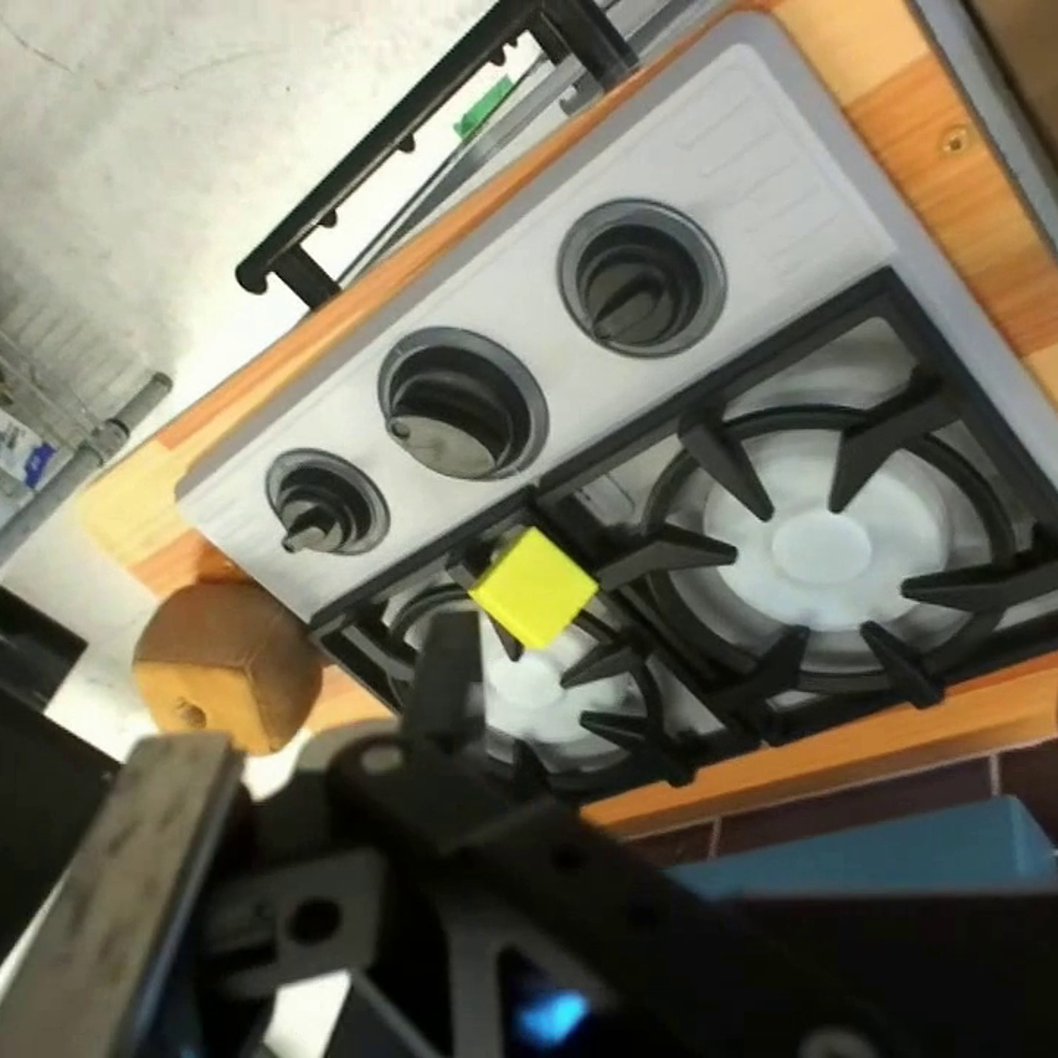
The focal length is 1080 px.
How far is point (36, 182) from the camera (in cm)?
105.9
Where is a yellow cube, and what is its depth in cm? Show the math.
Position in the image: (534, 589)
Endpoints: (498, 559), (570, 622)
Span in the image = sqrt((570 - 498)**2 + (622 - 559)**2) = 96 px
Physical span ~ 3.1 cm
Depth = focal length * physical span / span in the image = 1080 * 3.1 / 96 = 34.9 cm
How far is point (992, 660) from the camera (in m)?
0.347
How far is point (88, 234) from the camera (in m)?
1.081
